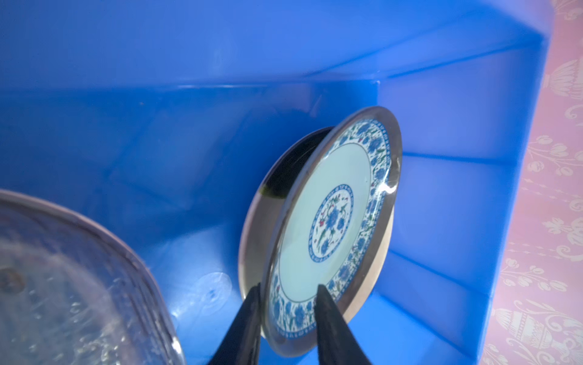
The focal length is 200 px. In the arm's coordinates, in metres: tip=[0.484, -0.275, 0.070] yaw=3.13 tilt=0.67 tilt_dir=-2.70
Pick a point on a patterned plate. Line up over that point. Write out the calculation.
Patterned plate: pixel (332, 227)
Going straight down, the gripper lands at: (264, 268)
Gap right in the picture ≈ 0.062 m
Gap up in the picture ≈ 0.005 m
Picture right, in the arm's axes = (cos(yaw), sin(yaw)) = (cos(3.13), sin(3.13)) = (-1.000, 0.012)
Picture up, in the arm's axes = (-sin(yaw), cos(yaw)) = (-0.012, -1.000)
Move = gap right · picture right + gap up · picture up = 0.062 · (-1.000, 0.012) + 0.005 · (-0.012, -1.000) = (-0.062, -0.004) m
Target = tip + move = (0.484, -0.275) + (-0.062, -0.004) = (0.422, -0.279) m
Distance to move = √((-0.062)² + (-0.004)²) = 0.062 m
Lined up before moving (within 0.02 m)? 0.062 ≥ 0.02, so no
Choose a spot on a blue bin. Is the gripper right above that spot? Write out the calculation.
Blue bin: pixel (158, 99)
Going straight down, the gripper lands at: (264, 268)
Gap right in the picture ≈ -0.041 m
Gap up in the picture ≈ 0.083 m
Picture right, in the arm's axes = (cos(yaw), sin(yaw)) = (cos(3.13), sin(3.13)) = (-1.000, 0.012)
Picture up, in the arm's axes = (-sin(yaw), cos(yaw)) = (-0.012, -1.000)
Move = gap right · picture right + gap up · picture up = -0.041 · (-1.000, 0.012) + 0.083 · (-0.012, -1.000) = (0.040, -0.083) m
Target = tip + move = (0.484, -0.275) + (0.040, -0.083) = (0.524, -0.358) m
Distance to move = √(0.040² + (-0.083)²) = 0.092 m
Lined up (within 0.02 m)? 0.092 ≥ 0.02, so no
